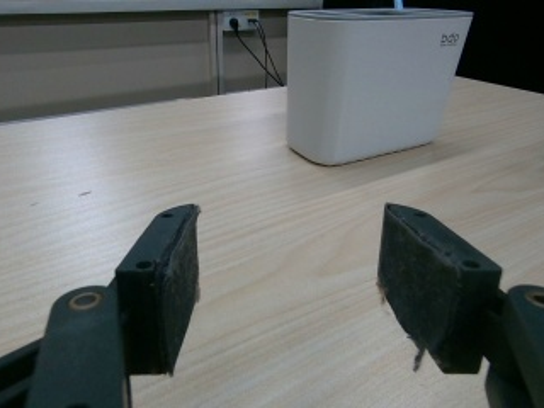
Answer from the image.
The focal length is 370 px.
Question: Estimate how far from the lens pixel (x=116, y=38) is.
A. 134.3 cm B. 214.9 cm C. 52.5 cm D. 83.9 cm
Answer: A. 134.3 cm

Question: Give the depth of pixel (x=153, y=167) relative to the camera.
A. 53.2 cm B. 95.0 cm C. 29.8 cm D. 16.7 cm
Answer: C. 29.8 cm

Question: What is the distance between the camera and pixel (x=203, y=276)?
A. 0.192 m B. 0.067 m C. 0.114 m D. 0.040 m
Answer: A. 0.192 m

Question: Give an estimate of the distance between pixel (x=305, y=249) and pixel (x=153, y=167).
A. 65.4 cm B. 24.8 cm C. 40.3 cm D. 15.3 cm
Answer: D. 15.3 cm

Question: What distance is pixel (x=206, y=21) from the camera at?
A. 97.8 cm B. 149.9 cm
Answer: B. 149.9 cm

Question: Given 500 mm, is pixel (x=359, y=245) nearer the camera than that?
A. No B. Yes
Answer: B. Yes

